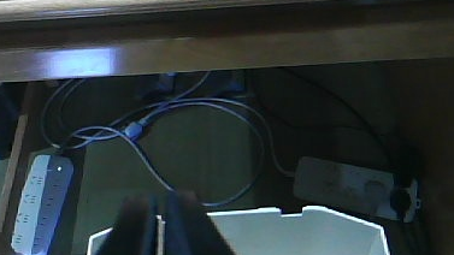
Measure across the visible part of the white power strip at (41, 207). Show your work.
Physical size ≈ 8.2 cm
Edges: (20, 201), (59, 213)
Size in the image = √((59 - 20)² + (213 - 201)²) = 41 px
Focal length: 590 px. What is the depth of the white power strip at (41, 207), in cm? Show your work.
Distance from the camera = focal length · physical size / size in the image = 590 · 8.2 / 41 = 118.0 cm
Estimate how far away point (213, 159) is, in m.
1.245
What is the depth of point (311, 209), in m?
0.624
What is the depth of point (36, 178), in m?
1.232
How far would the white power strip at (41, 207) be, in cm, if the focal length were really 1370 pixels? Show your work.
Distance from the camera = focal length · physical size / size in the image = 1370 · 8.2 / 41 = 274.0 cm
